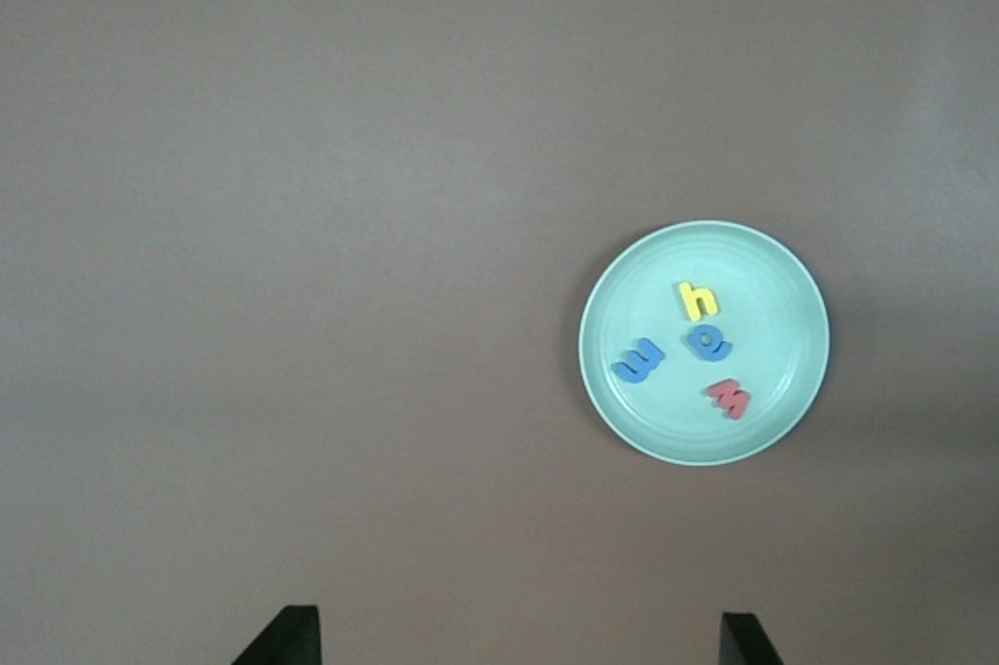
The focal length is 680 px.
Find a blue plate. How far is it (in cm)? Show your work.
Position in the image: (705, 321)
Edge pixels: (616, 431), (792, 255)
Apparent span = √((792 - 616)² + (431 - 255)²) = 249 px
Actual span ≈ 19.8 cm
Distance from the camera = focal length · actual span / apparent span = 680 · 19.8 / 249 = 54.1 cm
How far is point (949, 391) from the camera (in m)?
0.567
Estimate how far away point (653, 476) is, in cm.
59.9
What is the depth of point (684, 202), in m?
0.548
